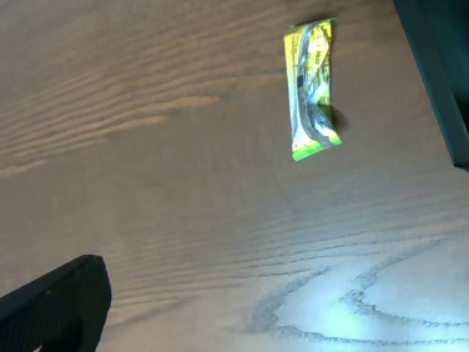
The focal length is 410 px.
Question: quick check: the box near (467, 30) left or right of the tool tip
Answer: Pretty sure it's right.

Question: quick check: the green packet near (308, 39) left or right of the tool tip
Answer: Pretty sure it's right.

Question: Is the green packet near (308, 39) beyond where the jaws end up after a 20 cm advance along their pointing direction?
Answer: Yes

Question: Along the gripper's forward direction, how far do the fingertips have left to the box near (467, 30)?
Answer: That'd be 28.0 cm.

